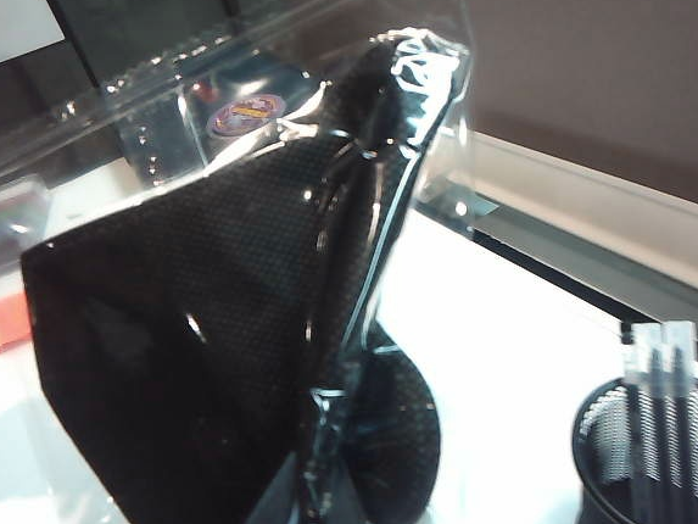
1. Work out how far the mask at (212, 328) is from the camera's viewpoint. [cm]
9.5cm
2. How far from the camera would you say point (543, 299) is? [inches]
18.6in
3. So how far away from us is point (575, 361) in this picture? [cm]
41.5cm
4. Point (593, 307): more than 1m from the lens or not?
No
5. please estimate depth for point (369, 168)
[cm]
9.5cm
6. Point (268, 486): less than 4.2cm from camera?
No
